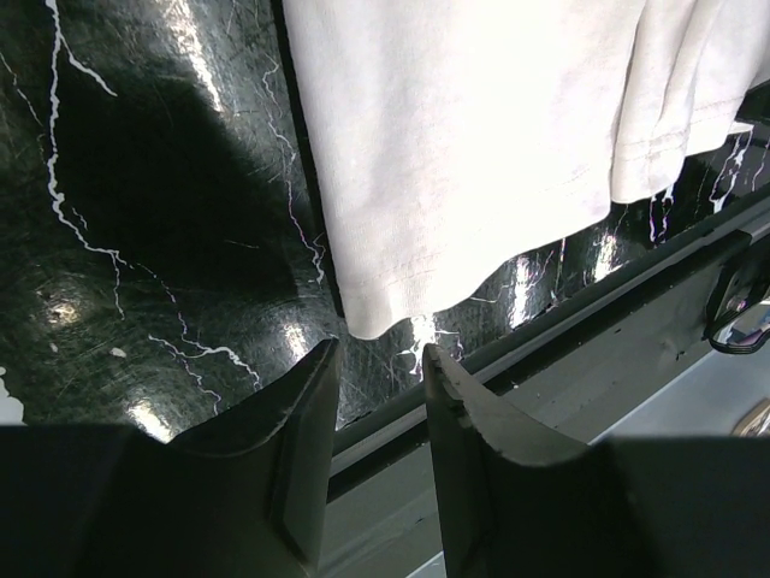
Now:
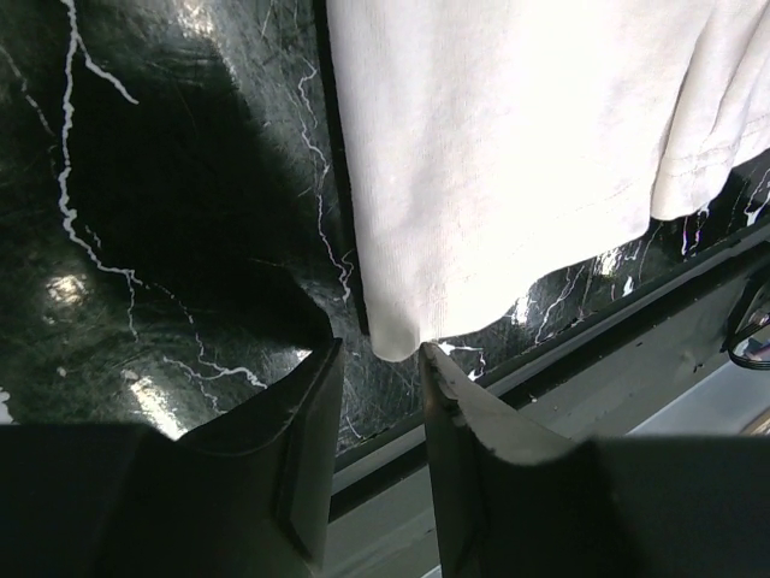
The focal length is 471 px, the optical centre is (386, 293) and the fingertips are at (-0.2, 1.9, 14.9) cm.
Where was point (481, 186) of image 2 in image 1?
[438, 168]
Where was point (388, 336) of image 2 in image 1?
[361, 315]
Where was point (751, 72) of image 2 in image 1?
[690, 61]
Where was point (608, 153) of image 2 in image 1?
[561, 139]
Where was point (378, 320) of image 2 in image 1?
[351, 300]
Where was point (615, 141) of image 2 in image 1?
[567, 128]
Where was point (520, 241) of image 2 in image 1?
[483, 223]
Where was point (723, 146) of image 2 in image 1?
[675, 131]
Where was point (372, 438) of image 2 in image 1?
[355, 422]
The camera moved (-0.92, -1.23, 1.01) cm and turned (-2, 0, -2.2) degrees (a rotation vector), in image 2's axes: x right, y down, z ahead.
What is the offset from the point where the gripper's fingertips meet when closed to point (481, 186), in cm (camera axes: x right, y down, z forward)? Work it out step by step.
In image 1: (438, 168)
Lens distortion: small
With the camera's turn undone = (438, 168) rotated by (2, 0, 2.2) degrees = (444, 152)
Shift in x = 444 - 481 = -37 px
Pixels from centre = 444 - 386 = 58 px
Depth = (focal length * move right - pixels from centre * move ahead) / shift = (471 * (-0.92) - 58 * 1.01) / (-37) = (-433.32 - 58.58) / (-37) = -491.9 / (-37) = 13.3 cm
Right of the camera = (x - centre x) * depth / focal length = (481 - 386) * 13.3 / 471 = 2.7 cm
Down from the camera = (y - centre y) * depth / focal length = (186 - 293) * 13.3 / 471 = -3.0 cm
Offset = (right, down, depth) - fingertips = (2.7, -3.0, 13.3) - (-0.2, 1.9, 14.9) = (2.9, -4.9, -1.6) cm
Between the fingers? no
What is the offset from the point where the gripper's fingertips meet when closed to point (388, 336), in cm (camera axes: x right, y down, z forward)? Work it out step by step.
In image 1: (361, 315)
Lens distortion: small
With the camera's turn undone = (361, 315) rotated by (2, 0, 2.2) degrees = (361, 298)
Shift in y = 298 - 336 = -38 px
Pixels from centre = 298 - 293 = 5 px
Depth = (focal length * move down - pixels from centre * move ahead) / shift = (471 * (-1.23) - 5 * 1.01) / (-38) = (-579.33 - 5.05) / (-38) = -584.38 / (-38) = 15.4 cm
Right of the camera = (x - centre x) * depth / focal length = (388 - 386) * 15.4 / 471 = 0.1 cm
Down from the camera = (y - centre y) * depth / focal length = (336 - 293) * 15.4 / 471 = 1.4 cm
Offset = (right, down, depth) - fingertips = (0.1, 1.4, 15.4) - (-0.2, 1.9, 14.9) = (0.3, -0.5, 0.5) cm
Between the fingers? maybe
